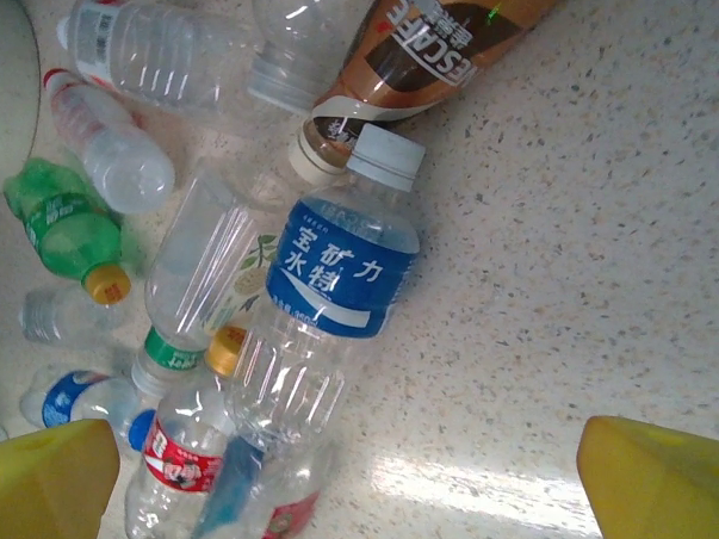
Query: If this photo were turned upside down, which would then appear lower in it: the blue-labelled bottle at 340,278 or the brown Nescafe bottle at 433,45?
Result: the brown Nescafe bottle
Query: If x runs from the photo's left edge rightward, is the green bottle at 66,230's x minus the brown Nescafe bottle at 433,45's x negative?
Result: yes
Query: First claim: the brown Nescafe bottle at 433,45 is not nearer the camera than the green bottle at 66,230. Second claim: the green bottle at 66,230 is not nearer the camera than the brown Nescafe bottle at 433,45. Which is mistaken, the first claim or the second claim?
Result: the first claim
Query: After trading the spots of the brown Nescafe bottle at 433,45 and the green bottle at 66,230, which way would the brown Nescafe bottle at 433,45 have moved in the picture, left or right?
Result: left
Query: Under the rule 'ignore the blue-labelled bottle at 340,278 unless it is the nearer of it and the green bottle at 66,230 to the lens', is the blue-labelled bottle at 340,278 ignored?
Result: no
